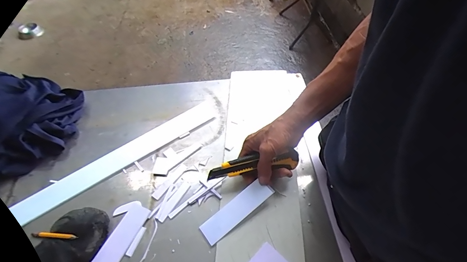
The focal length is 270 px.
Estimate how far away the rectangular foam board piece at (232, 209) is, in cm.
45.6
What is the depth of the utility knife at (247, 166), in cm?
47.5
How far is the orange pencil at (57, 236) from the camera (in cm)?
45.1
